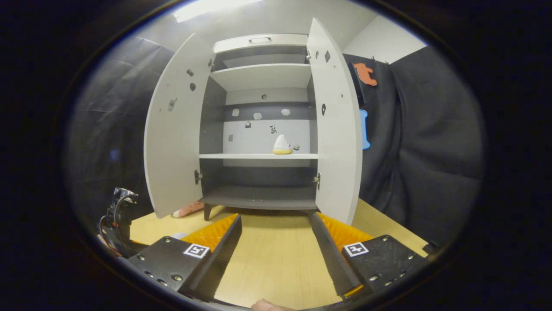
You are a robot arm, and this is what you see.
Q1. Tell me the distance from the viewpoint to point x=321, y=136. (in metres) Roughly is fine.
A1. Looks like 0.42 metres.

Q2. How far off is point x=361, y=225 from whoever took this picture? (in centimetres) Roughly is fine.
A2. Estimated at 46 centimetres.

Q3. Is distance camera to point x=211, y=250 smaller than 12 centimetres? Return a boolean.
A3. true

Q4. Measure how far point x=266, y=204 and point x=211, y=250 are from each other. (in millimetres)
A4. approx 396 millimetres

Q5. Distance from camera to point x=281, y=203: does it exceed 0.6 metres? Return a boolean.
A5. false

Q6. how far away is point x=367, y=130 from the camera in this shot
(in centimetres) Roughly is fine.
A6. Approximately 79 centimetres.

